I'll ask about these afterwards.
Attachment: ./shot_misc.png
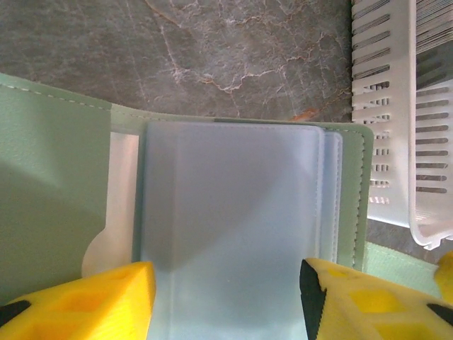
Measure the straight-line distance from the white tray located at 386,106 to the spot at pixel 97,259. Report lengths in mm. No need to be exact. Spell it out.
one hundred sixty-six millimetres

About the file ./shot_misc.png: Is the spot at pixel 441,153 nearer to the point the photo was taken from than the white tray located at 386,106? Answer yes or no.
no

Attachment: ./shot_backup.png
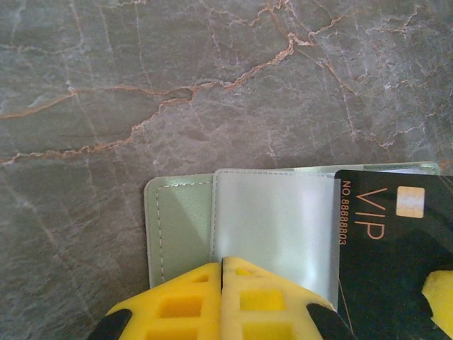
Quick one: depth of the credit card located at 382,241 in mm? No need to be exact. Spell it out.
one hundred three millimetres

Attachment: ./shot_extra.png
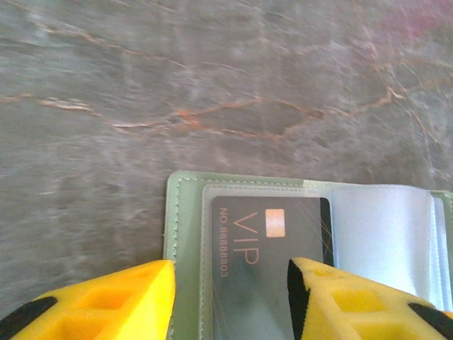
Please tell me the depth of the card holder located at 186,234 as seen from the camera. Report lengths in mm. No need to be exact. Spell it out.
one hundred five millimetres

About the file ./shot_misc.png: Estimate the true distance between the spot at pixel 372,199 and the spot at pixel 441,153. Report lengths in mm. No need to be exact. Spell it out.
ninety-four millimetres

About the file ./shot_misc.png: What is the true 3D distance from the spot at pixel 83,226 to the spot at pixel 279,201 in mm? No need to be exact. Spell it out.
sixty-four millimetres

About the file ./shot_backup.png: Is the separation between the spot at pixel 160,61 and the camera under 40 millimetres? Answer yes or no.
no

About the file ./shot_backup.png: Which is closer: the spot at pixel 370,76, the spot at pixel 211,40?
the spot at pixel 211,40

